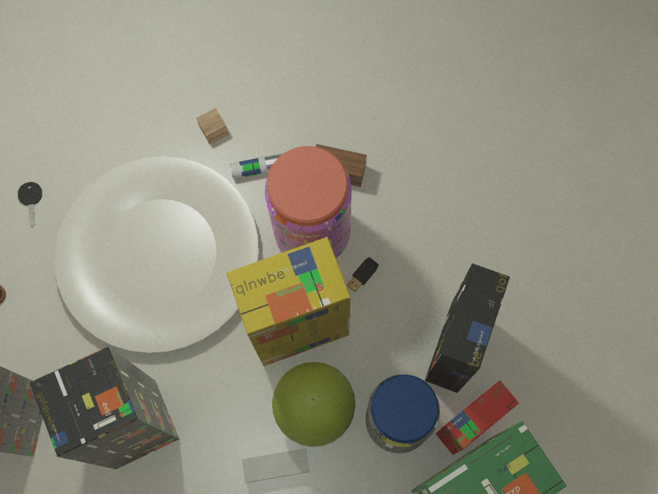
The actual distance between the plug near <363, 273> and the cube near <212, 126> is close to 24 cm.
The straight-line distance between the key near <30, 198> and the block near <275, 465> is 41 cm.
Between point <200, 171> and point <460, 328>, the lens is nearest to point <460, 328>.
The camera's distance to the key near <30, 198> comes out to 101 cm.
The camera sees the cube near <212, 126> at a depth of 101 cm.
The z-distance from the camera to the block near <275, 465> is 91 cm.
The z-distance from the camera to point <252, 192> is 101 cm.
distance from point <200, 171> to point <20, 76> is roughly 25 cm
